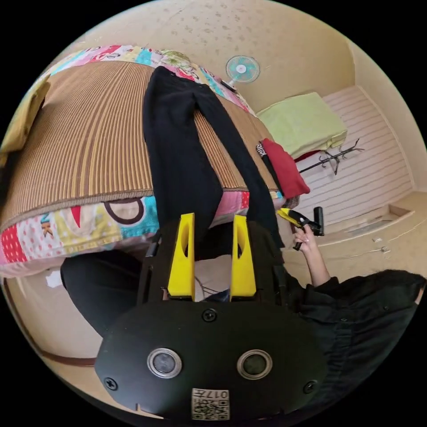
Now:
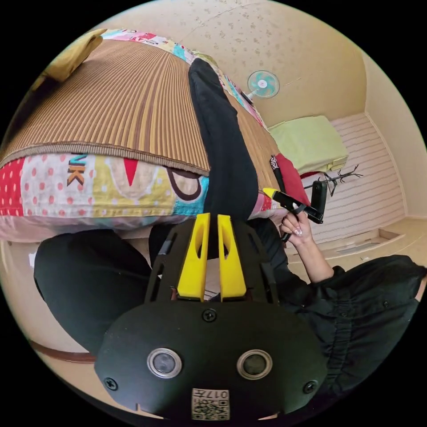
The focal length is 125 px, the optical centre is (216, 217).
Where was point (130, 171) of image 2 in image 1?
[77, 216]
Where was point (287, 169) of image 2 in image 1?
[276, 154]
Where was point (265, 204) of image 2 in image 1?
[245, 201]
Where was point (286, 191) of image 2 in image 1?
[278, 179]
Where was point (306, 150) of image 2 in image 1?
[301, 129]
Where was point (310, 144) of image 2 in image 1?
[305, 122]
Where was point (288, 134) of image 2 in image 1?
[280, 115]
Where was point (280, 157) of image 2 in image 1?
[267, 142]
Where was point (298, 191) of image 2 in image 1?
[292, 177]
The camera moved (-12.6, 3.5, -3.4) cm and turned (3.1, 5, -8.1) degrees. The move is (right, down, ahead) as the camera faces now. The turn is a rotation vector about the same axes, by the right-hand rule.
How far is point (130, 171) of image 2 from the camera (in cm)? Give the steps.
Match in image 1: (77, 216)
Lens distortion: too large to triangulate
Depth by eye ≈ 14.7 cm
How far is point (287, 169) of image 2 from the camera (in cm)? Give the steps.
Match in image 1: (276, 154)
Lens distortion: too large to triangulate
Depth by eye ≈ 67.6 cm
